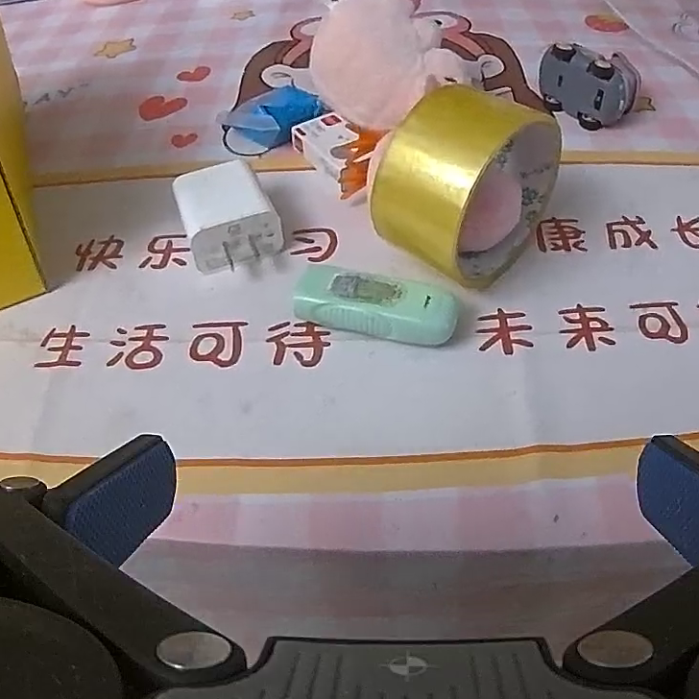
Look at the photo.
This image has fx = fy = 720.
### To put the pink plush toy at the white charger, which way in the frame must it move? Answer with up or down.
Down

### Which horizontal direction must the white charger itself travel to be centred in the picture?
Right

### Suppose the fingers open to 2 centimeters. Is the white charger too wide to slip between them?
Yes

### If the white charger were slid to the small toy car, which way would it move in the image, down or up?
Up

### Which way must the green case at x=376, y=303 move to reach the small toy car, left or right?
Right

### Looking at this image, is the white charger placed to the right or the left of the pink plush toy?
Left

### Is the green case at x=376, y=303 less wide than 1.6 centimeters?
No

